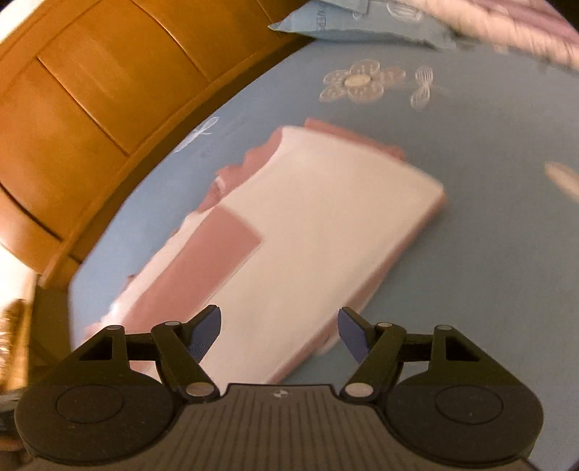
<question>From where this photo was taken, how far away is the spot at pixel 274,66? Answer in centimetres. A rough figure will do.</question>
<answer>Around 62 cm</answer>
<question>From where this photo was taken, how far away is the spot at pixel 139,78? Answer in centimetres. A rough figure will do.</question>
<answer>Around 45 cm</answer>
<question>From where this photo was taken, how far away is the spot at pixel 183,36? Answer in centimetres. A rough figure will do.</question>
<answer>Around 46 cm</answer>
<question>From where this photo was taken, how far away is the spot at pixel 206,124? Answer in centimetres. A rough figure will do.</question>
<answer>Around 60 cm</answer>
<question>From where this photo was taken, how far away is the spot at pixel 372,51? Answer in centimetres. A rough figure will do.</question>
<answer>Around 46 cm</answer>
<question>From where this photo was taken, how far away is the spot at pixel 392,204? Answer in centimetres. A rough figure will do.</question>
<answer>Around 24 cm</answer>
